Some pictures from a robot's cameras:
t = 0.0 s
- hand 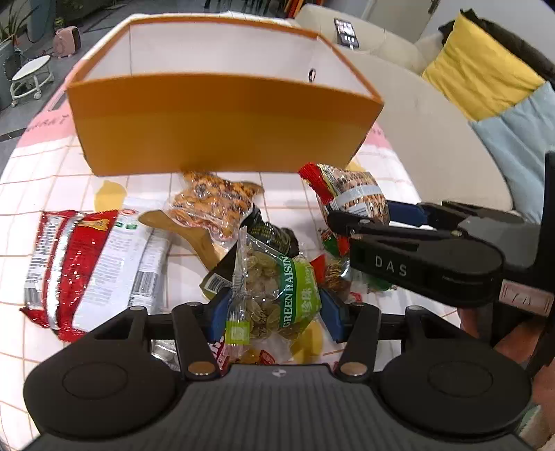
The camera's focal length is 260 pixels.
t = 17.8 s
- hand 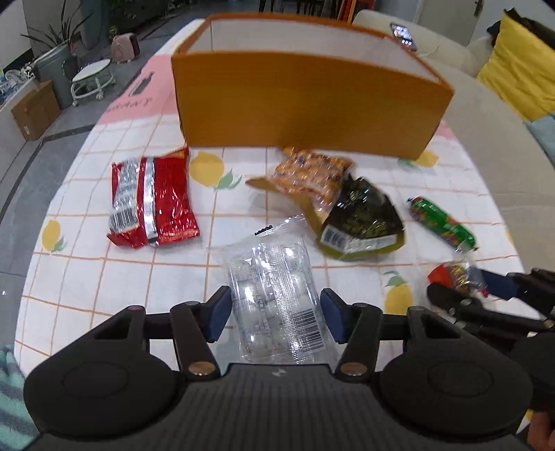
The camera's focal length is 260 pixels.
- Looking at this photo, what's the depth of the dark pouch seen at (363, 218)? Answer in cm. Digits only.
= 21
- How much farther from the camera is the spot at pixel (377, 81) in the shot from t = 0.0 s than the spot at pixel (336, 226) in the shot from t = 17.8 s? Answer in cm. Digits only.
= 36
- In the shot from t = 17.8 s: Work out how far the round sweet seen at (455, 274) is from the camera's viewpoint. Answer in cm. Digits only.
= 16
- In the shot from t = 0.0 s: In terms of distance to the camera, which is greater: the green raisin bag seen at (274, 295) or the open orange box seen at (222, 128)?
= open orange box
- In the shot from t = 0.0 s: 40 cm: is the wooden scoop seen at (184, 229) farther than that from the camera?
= No.
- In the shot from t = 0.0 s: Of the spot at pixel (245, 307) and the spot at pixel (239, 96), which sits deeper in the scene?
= spot at pixel (239, 96)
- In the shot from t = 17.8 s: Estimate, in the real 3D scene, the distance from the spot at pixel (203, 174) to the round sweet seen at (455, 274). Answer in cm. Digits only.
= 25
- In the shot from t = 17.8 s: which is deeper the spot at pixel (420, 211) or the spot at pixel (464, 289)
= spot at pixel (420, 211)
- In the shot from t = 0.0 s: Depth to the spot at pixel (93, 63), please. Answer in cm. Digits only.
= 16
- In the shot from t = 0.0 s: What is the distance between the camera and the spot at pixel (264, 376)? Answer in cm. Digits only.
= 6
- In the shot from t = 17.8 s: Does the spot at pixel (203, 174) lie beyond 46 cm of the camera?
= No.
